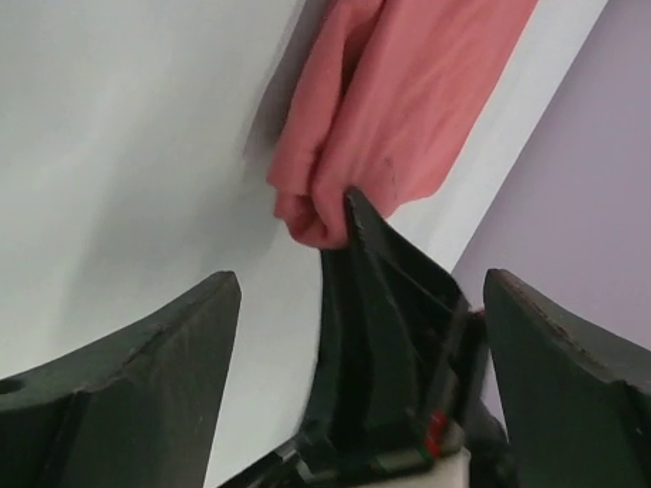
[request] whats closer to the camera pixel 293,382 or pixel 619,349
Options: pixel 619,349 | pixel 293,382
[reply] pixel 619,349
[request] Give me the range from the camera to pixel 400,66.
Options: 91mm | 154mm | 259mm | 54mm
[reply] 259mm
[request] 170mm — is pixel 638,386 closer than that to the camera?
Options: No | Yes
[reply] Yes
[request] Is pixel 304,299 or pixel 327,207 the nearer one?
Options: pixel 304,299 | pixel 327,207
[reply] pixel 327,207
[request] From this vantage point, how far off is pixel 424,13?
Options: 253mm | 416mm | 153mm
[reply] 253mm
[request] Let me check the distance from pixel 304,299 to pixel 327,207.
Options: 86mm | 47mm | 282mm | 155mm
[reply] 155mm
